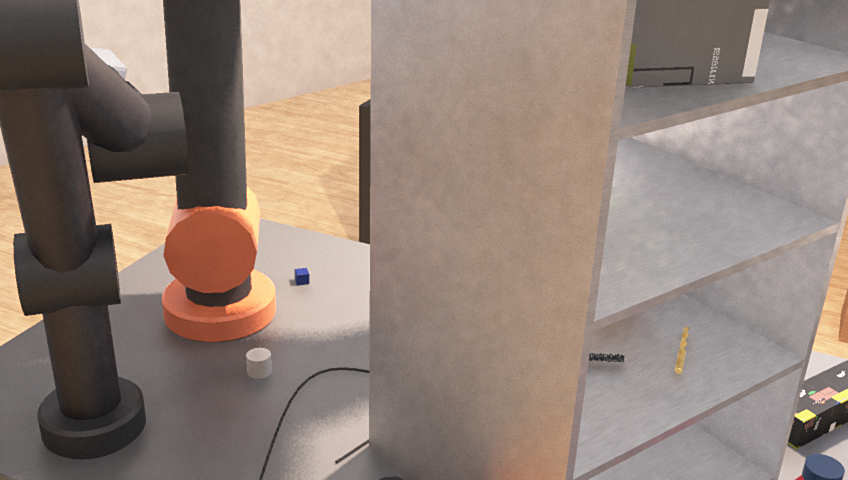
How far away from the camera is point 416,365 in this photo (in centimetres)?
83.8

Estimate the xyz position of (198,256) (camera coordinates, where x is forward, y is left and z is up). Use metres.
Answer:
(1.077, 0.263, -0.019)

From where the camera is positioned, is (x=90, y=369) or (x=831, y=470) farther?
(x=90, y=369)

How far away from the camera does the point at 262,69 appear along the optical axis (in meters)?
4.027

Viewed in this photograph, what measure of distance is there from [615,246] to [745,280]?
8.66 inches

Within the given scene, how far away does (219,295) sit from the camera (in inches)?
44.23

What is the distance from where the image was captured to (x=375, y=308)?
0.876 meters

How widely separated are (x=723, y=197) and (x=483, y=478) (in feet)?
1.084

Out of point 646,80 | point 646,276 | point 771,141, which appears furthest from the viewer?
point 771,141

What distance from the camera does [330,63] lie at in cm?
427.6

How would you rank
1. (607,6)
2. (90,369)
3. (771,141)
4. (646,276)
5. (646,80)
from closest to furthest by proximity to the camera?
(607,6)
(646,80)
(646,276)
(771,141)
(90,369)

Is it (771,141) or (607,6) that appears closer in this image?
(607,6)

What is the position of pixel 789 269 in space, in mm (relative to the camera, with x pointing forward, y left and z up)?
(849, -335, -27)

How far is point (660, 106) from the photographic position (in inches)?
24.24

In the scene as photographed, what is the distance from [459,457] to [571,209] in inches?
11.73

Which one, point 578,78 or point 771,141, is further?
point 771,141

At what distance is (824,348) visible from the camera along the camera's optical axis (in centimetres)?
245.5

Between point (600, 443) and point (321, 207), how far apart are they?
2470 millimetres

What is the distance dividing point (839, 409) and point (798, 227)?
1.025 ft

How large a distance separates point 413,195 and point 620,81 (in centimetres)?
25.6

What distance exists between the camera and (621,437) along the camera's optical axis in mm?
749

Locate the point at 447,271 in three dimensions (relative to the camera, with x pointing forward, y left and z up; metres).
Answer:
(0.758, -0.019, -0.026)

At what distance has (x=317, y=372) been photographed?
1068mm
